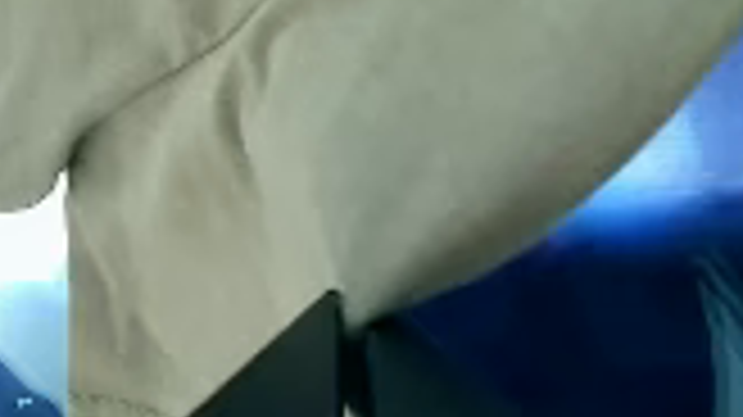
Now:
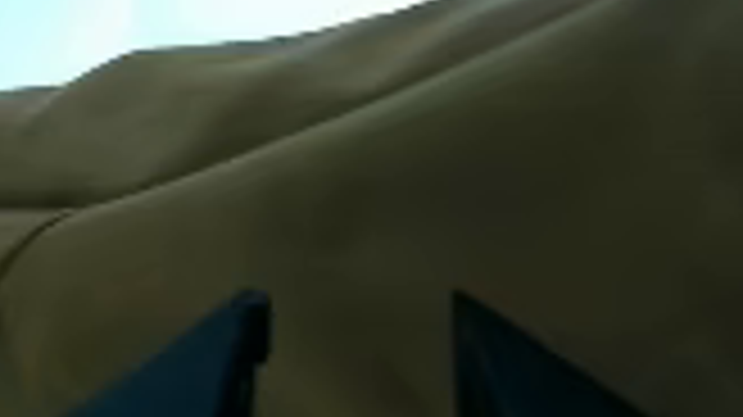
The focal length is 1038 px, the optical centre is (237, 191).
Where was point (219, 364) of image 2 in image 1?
on the gripper
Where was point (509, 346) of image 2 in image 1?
on the gripper
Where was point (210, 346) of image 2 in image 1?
on the gripper
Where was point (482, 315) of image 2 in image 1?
on the gripper
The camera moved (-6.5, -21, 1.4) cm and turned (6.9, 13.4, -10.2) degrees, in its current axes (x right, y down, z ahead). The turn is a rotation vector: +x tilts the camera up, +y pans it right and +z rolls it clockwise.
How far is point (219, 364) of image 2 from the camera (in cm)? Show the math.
Match in image 1: it moves with the camera, so can't triangulate
Depth by eye ≈ 13.4 cm
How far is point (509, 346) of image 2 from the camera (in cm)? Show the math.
Match in image 1: it moves with the camera, so can't triangulate
Depth by eye ≈ 14.1 cm
